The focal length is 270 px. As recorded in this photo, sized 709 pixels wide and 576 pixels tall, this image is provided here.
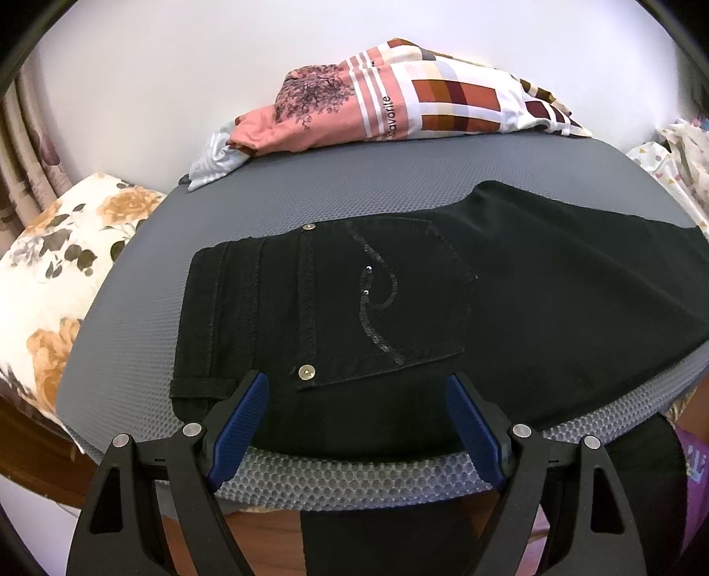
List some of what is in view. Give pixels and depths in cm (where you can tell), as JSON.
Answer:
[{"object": "grey mesh bench", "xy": [310, 199]}, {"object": "black jeans", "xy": [398, 310], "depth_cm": 16.4}]

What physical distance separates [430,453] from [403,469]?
0.055 feet

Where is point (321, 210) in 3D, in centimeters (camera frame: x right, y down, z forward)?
(-3.8, -9.9, 29.0)

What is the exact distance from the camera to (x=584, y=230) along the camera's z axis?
188mm

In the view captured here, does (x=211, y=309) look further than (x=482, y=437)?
Yes

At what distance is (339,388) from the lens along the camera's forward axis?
142 mm

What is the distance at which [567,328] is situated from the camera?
141 mm

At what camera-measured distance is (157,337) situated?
213 millimetres

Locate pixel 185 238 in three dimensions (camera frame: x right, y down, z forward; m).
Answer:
(-0.241, -0.086, 0.324)

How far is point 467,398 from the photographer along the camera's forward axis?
0.09 meters

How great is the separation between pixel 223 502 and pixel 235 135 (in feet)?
1.78

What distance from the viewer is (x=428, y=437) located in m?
0.12

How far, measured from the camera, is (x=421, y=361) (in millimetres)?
146

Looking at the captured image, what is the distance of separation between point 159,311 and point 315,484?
0.783ft

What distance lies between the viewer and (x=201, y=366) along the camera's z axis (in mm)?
140

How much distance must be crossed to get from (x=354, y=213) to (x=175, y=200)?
1.403ft

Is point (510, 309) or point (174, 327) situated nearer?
point (510, 309)

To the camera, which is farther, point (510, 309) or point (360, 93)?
point (360, 93)
